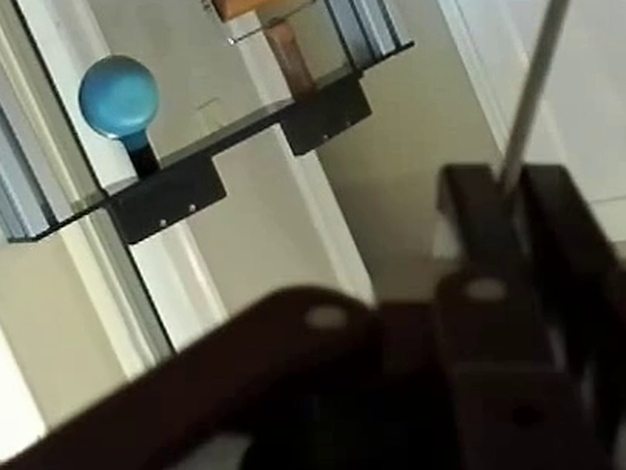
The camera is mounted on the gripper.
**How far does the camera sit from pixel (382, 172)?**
Measured from the camera, pixel (382, 172) is 4001 mm away.

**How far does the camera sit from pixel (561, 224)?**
Measured from the camera, pixel (561, 224) is 147 mm away.

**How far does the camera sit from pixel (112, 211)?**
Measured from the camera, pixel (112, 211) is 983 mm away.

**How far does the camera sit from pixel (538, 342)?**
Measured from the camera, pixel (538, 342) is 118 mm away.

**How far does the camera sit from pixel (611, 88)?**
Measured from the camera, pixel (611, 88) is 3329 mm away.

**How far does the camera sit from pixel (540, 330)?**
Measured from the camera, pixel (540, 330) is 120 mm away.

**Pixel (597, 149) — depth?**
Pixel (597, 149) sits 3462 mm from the camera.

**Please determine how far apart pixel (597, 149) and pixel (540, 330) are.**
Measured in 3D, the distance from pixel (597, 149) to pixel (540, 330) is 3457 mm.

